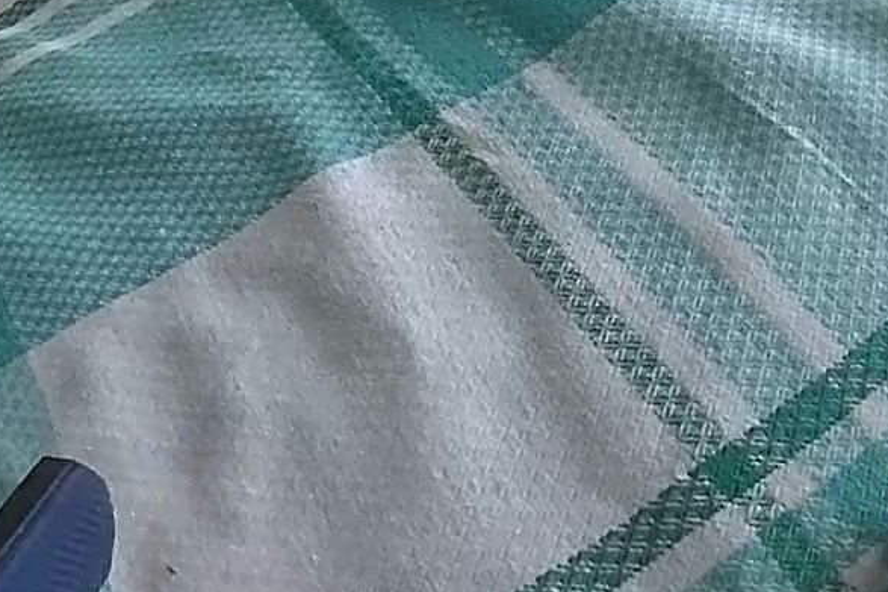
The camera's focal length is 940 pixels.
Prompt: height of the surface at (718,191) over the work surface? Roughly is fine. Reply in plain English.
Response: Its height is 0 inches.

